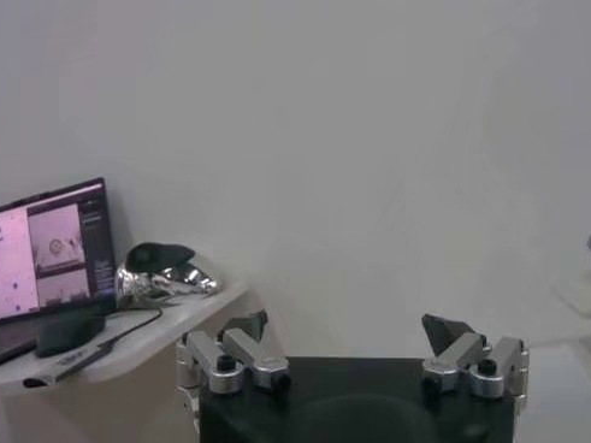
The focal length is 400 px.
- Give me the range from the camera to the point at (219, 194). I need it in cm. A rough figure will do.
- 76 cm
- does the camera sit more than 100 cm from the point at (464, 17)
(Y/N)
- N
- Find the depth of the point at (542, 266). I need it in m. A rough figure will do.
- 0.60 m
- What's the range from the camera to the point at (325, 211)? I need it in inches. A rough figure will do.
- 28 in
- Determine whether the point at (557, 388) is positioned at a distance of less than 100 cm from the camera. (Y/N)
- Y
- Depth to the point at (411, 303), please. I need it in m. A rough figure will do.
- 0.67 m
